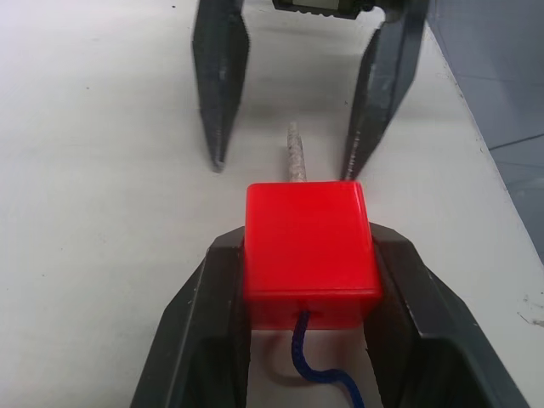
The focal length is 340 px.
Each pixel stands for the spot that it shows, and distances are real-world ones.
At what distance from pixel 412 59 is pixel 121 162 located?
0.345 feet

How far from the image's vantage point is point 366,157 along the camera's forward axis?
0.362 ft

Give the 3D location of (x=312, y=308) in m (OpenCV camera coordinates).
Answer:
(0.009, 0.023, 0.073)

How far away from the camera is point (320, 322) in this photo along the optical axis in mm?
83

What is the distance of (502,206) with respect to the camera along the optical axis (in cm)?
11.9

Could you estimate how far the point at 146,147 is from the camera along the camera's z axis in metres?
0.12

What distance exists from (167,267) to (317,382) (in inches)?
2.07

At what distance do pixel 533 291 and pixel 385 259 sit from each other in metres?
0.07

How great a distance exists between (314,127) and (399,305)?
0.08m

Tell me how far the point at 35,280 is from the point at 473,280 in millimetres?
132

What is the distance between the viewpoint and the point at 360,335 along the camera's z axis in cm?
8.8

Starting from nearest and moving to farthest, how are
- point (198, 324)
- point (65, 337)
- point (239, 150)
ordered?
point (198, 324)
point (65, 337)
point (239, 150)

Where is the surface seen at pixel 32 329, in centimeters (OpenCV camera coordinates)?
(-6.5, 3.4, 9.0)

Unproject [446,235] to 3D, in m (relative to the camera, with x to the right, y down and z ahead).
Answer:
(0.059, 0.011, 0.112)

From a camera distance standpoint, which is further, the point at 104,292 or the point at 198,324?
the point at 104,292

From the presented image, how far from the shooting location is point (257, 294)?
7.0 cm

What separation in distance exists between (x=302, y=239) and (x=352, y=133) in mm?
51

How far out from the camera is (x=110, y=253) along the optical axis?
103 millimetres

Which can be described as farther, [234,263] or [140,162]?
[140,162]

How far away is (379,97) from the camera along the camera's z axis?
10.5 centimetres

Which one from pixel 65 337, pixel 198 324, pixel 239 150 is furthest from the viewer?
pixel 239 150

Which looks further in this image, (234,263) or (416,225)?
(416,225)

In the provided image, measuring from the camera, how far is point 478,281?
0.337 ft
